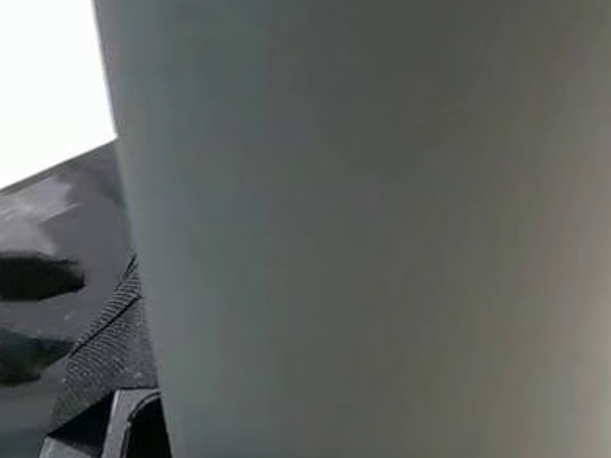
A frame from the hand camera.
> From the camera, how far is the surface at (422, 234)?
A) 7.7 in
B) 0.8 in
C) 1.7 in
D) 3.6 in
C)
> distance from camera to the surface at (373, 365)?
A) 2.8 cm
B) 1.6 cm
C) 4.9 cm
C)
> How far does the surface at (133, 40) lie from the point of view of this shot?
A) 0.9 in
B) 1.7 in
B)
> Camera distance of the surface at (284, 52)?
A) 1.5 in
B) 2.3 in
A)
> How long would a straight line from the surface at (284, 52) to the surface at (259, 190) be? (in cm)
1.0 cm
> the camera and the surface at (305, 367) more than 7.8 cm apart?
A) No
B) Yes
A)
